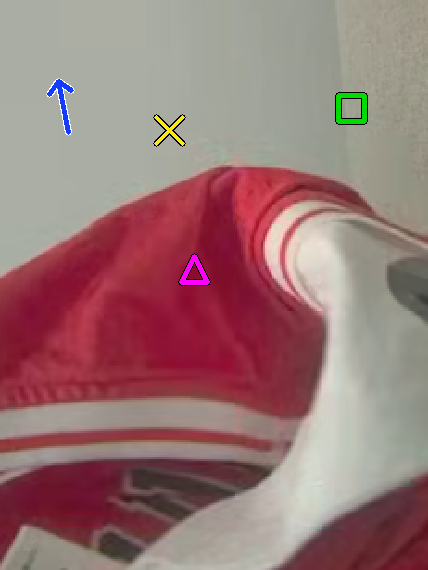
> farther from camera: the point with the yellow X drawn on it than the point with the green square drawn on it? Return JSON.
{"result": true}
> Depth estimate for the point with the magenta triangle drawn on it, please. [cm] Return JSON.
{"result_cm": 20.4}
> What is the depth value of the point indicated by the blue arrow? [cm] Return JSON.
{"result_cm": 68.4}
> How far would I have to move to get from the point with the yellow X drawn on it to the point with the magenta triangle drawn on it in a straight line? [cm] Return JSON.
{"result_cm": 54.3}
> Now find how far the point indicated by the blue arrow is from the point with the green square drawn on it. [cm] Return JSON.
{"result_cm": 36.8}
